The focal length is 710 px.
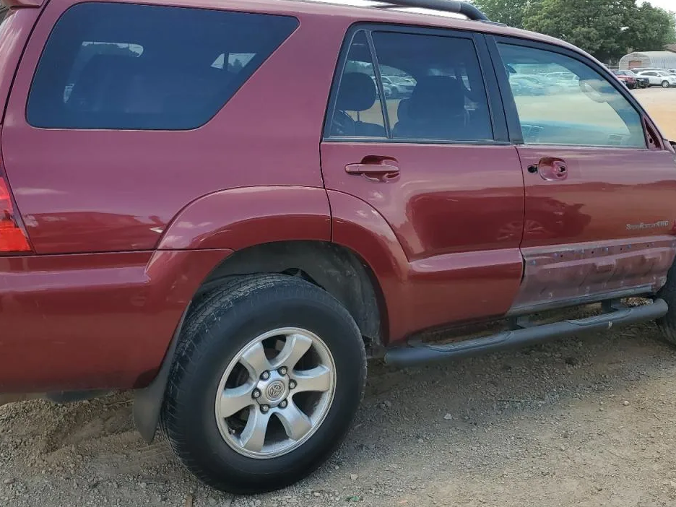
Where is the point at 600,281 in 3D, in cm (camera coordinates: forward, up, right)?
(361, -14, 133)

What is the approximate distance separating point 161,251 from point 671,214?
2820mm

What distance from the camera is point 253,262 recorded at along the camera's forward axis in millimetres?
2747

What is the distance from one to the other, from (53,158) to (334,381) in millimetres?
1316

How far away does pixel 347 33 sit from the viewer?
2854mm

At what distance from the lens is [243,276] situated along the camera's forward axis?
2.73 m

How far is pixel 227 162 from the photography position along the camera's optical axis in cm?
247

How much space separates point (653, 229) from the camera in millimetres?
3761

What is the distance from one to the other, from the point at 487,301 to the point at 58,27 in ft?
6.80

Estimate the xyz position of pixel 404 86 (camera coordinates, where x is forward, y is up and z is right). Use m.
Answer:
(3.02, 0.72, 0.28)

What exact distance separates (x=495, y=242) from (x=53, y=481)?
6.90 feet

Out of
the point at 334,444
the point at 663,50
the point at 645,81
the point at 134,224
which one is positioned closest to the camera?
the point at 134,224

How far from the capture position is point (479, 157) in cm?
309

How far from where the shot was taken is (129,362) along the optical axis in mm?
2407

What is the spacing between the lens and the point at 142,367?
2437 millimetres

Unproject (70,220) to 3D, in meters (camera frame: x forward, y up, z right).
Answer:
(2.22, 0.10, -0.85)

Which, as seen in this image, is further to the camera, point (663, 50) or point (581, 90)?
point (663, 50)

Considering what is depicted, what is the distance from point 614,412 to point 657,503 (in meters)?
0.78

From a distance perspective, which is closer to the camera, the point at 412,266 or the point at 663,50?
the point at 412,266

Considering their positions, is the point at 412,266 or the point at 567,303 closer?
the point at 412,266

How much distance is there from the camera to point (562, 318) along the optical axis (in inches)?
173

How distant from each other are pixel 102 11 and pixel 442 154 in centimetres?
144

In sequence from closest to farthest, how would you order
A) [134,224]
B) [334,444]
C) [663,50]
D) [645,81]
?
[134,224] < [334,444] < [645,81] < [663,50]
